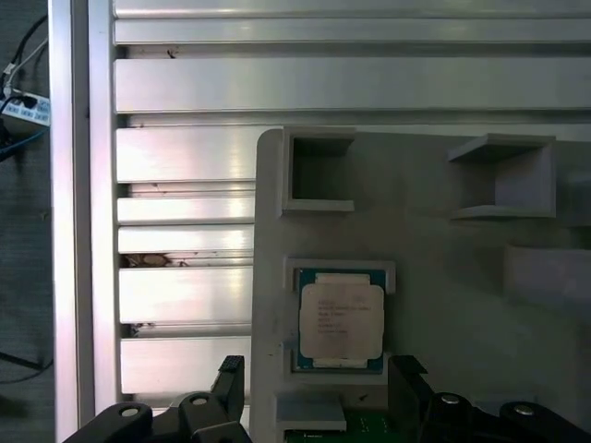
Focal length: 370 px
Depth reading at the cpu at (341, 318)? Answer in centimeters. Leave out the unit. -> 18.7
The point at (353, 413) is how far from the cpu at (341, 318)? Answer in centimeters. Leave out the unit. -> 5.7
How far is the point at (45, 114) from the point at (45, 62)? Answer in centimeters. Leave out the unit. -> 15.8
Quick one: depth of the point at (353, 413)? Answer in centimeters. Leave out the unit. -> 19.9
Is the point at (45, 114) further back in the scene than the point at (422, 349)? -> Yes.
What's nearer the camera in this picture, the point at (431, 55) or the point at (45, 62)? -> point at (431, 55)
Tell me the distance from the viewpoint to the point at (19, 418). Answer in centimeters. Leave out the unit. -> 102.3
